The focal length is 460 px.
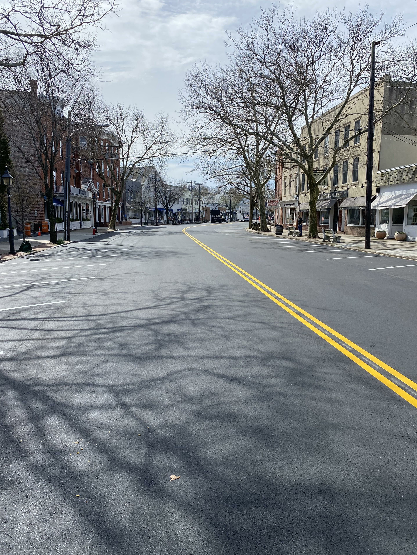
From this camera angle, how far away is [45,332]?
687cm

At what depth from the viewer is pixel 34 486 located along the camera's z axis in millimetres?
2961

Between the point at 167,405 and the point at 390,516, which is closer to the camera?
the point at 390,516

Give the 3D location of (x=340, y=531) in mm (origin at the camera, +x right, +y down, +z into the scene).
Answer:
(734, 1412, 2535)

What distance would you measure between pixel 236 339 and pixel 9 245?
861 inches

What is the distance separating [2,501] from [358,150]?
3517 cm

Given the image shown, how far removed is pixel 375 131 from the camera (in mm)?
31574

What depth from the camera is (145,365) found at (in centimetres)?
526

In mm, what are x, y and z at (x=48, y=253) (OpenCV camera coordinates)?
(-7529, -1152, 21656)

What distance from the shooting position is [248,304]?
28.4 ft

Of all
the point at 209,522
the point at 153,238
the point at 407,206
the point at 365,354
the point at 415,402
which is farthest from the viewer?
the point at 153,238

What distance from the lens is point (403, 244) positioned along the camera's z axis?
25.9 m

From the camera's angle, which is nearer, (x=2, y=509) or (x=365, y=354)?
(x=2, y=509)

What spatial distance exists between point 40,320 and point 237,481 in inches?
217

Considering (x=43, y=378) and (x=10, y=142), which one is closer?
(x=43, y=378)

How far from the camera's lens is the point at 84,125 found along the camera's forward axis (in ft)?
98.9

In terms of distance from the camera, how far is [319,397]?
14.2 ft

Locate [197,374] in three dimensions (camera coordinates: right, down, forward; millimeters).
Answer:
(-122, 1046, 4940)

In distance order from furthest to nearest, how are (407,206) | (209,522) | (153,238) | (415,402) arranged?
1. (153,238)
2. (407,206)
3. (415,402)
4. (209,522)

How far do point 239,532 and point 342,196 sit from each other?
36.7 m

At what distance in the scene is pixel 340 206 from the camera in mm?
36851

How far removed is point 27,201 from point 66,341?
30755 millimetres

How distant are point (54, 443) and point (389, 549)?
2415mm
